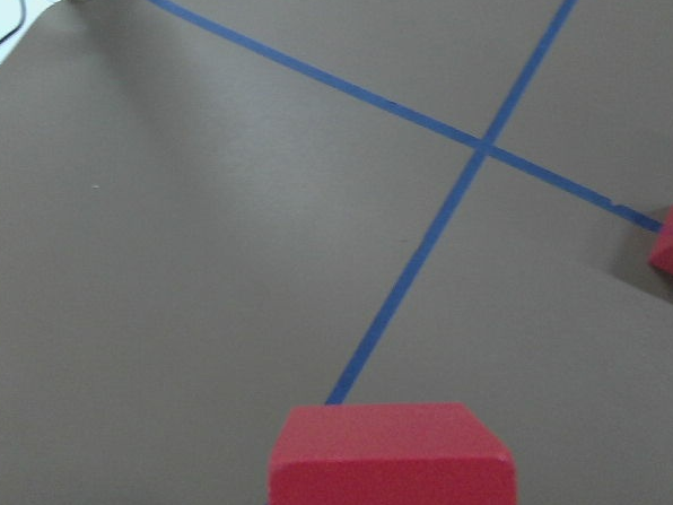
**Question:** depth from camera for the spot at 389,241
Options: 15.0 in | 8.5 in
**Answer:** 15.0 in

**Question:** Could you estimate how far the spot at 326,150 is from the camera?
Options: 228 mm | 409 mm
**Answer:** 409 mm

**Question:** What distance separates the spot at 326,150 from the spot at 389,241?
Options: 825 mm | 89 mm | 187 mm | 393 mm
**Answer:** 89 mm

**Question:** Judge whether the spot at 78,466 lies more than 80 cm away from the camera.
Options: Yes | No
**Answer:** No

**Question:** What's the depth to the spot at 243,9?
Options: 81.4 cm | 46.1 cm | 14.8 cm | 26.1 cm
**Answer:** 46.1 cm

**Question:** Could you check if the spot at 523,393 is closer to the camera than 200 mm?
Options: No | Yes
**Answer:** No

